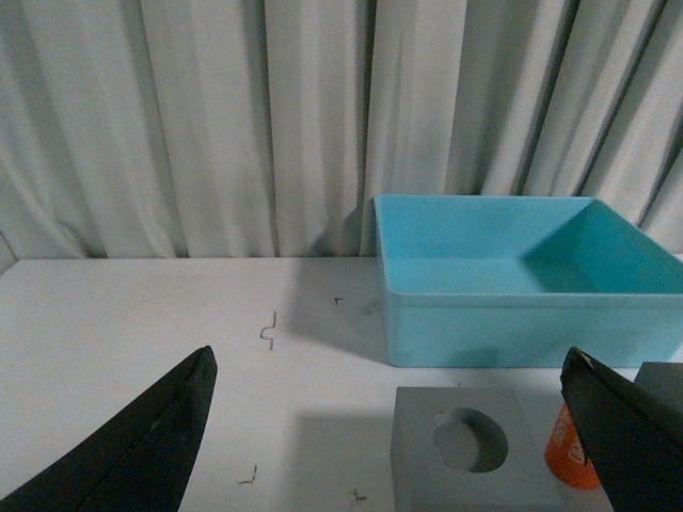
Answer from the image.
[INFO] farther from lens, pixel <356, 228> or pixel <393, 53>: pixel <356, 228>
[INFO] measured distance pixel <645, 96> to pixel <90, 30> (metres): 0.638
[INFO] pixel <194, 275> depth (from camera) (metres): 0.599
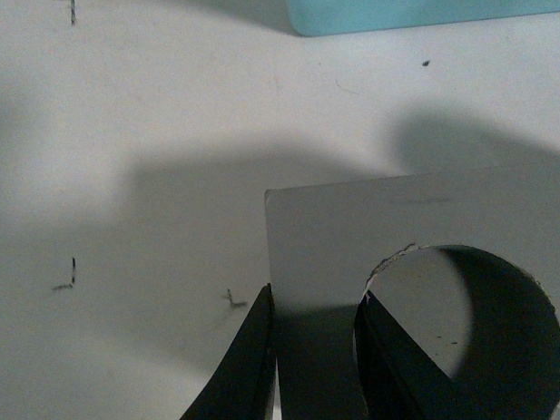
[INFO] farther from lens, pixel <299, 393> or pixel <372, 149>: pixel <372, 149>
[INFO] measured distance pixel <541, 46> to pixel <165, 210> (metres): 0.210
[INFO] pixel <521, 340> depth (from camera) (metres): 0.096
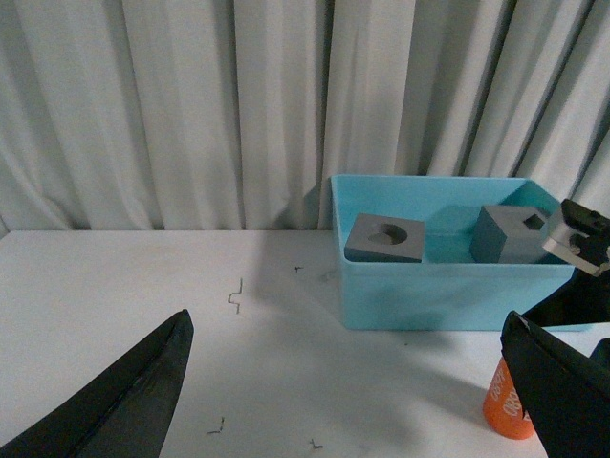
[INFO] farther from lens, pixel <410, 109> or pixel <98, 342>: pixel <410, 109>
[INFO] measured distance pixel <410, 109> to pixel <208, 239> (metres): 0.363
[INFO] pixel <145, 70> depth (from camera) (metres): 0.488
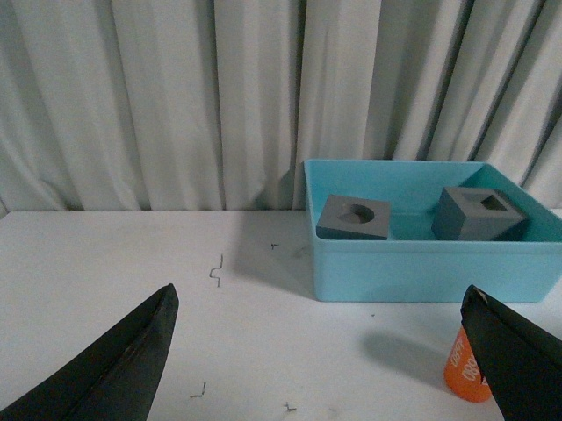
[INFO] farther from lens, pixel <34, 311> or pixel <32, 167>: pixel <32, 167>
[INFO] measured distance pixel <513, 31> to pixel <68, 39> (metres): 0.596
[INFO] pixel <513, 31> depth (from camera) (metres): 0.472
